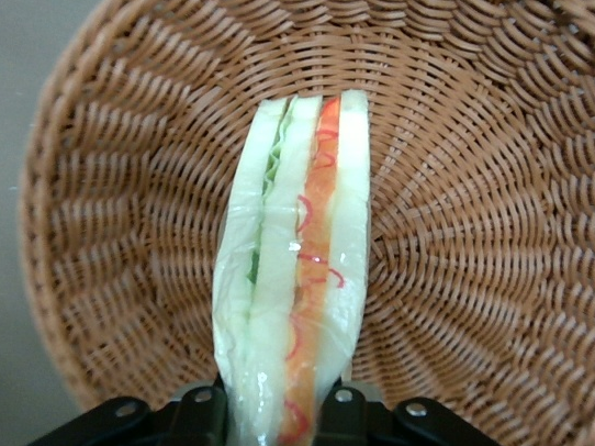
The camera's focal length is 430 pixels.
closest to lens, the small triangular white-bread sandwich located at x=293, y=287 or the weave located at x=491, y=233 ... the small triangular white-bread sandwich
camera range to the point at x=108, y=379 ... 21.9 centimeters
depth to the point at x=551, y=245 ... 21.2 centimeters
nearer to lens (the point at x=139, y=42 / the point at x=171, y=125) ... the point at x=139, y=42
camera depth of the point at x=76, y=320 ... 21.3 centimeters
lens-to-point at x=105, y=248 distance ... 22.4 centimeters
